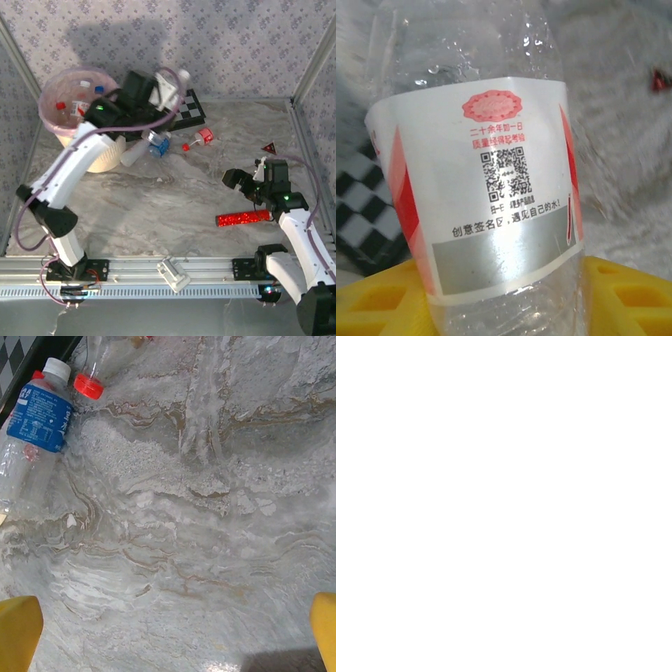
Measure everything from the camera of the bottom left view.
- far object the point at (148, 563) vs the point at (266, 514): point at (148, 563)
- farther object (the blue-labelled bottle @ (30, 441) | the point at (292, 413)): blue-labelled bottle @ (30, 441)
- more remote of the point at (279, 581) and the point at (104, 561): point at (104, 561)
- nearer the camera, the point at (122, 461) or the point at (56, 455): point at (122, 461)
